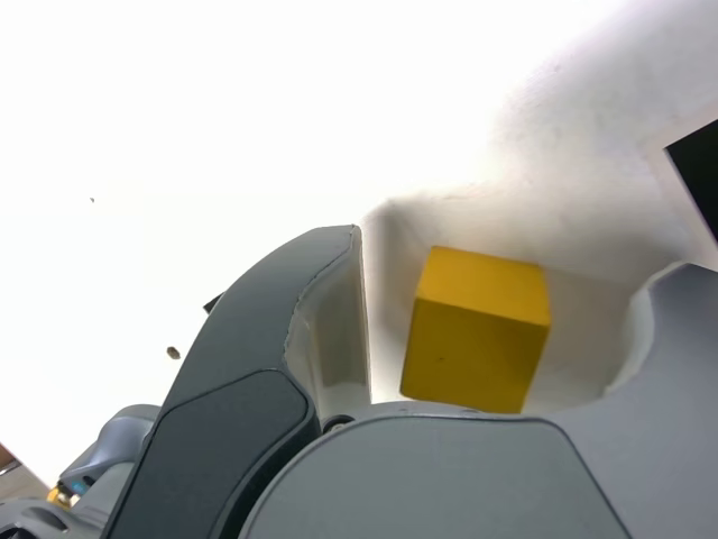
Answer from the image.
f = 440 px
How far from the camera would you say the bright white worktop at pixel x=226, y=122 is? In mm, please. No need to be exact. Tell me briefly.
168 millimeters or so.
